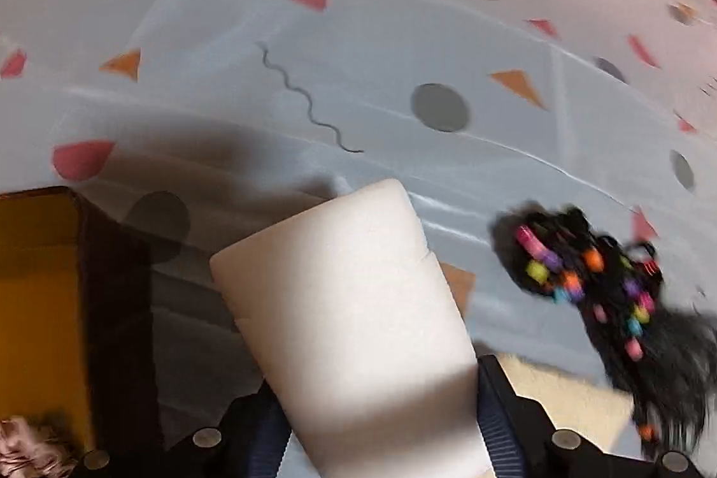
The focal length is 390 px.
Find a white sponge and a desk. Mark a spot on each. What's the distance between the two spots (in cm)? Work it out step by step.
White sponge: at (356, 355), depth ~ 9.2 cm
Desk: at (458, 23), depth ~ 19.8 cm
Offset in the image plane ~ 16.8 cm
Depth offset = 19.8 - 9.2 = 10.6 cm
Distance = sqrt(offset in the image plane**2 + depth offset**2) = sqrt(16.8**2 + 10.6**2) = 19.9 cm
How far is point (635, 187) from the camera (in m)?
0.200
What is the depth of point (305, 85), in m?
0.163
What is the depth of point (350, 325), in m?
0.092
